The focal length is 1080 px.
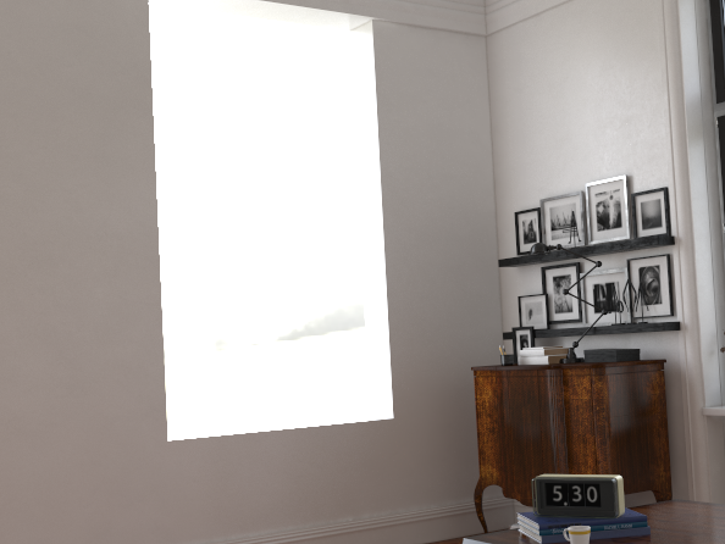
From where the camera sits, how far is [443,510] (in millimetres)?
7530

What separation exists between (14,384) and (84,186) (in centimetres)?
121

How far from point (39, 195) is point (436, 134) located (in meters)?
2.89

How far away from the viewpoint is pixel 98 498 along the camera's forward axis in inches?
247

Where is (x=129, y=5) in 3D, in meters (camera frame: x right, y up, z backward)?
(-1.40, 1.61, -6.64)

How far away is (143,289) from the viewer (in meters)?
6.52

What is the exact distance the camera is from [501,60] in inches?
314

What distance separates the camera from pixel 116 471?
633cm

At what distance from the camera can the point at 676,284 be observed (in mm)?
6540

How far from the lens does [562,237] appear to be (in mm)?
7386

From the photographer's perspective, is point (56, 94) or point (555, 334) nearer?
point (56, 94)

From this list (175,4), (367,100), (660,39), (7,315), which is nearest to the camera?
(7,315)

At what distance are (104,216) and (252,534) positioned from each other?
85.0 inches

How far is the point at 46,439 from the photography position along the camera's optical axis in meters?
6.14

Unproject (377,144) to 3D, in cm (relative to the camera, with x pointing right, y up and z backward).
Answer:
(11, 88, -754)

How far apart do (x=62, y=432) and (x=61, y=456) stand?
0.45ft

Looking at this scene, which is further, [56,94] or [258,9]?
[258,9]

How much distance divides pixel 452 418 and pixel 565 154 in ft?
6.62

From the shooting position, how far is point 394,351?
293 inches

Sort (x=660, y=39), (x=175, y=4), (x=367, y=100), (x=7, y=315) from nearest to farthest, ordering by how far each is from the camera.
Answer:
(x=7, y=315)
(x=660, y=39)
(x=175, y=4)
(x=367, y=100)

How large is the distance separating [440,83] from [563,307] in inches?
73.6

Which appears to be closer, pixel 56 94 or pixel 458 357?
pixel 56 94

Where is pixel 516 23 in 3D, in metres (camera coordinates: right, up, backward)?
(1.12, 1.79, -7.83)
